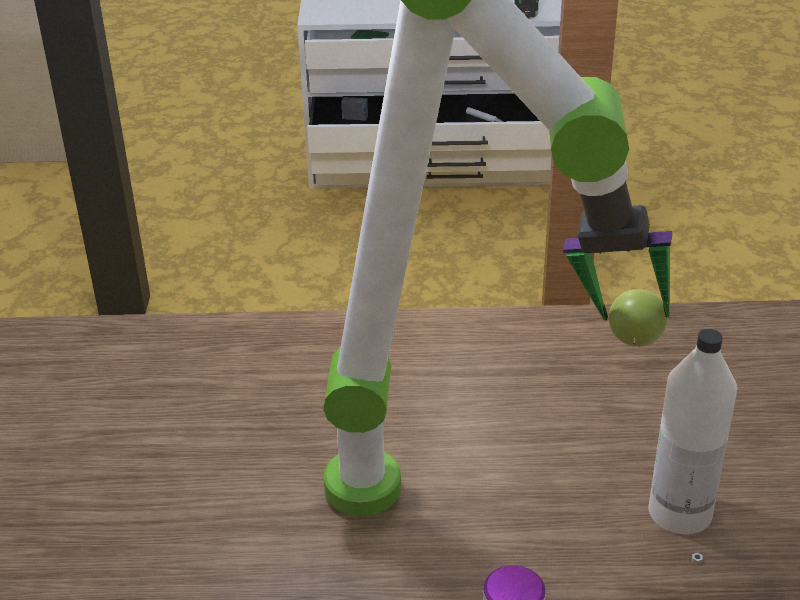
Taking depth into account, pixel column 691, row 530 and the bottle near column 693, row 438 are 0.17 m apart.
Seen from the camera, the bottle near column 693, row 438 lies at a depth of 1.57 m.
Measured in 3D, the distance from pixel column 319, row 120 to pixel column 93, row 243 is 0.82 m.
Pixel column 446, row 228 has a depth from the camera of 3.45 m.
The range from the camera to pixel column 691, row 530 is 1.67 m.
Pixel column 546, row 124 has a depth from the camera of 1.33 m.
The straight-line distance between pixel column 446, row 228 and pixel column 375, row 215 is 2.02 m.
